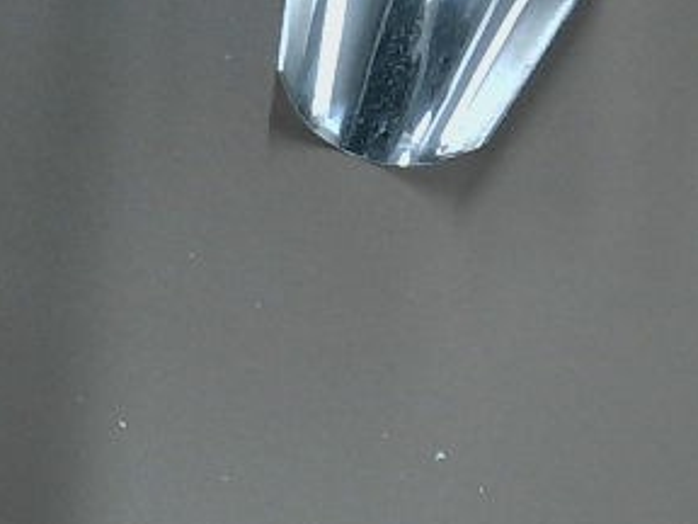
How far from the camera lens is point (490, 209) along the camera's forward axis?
0.368 m

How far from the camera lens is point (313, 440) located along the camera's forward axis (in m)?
0.359

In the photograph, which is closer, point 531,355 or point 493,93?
point 493,93

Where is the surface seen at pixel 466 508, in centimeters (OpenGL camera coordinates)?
(3.8, -8.0, -36.4)

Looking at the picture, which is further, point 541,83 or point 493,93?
point 541,83

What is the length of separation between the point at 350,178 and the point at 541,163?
62 millimetres

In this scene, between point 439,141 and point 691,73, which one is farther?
point 691,73

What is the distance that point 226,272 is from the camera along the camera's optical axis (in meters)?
0.358

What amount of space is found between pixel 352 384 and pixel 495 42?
0.375 ft

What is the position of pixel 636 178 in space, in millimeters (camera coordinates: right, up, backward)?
(93, 27, -374)

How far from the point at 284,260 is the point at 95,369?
70 mm

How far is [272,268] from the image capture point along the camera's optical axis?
0.360 meters

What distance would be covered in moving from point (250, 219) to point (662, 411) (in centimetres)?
14.8

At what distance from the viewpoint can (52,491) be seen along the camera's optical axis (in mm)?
350

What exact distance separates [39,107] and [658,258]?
0.672ft

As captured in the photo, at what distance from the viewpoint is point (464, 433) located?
0.365 meters

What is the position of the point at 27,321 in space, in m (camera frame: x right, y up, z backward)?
(-0.102, -0.019, -0.351)

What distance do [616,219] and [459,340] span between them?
0.211 feet

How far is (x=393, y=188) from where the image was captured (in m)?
0.365

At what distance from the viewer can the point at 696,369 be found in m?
0.373

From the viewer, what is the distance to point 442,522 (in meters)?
0.363
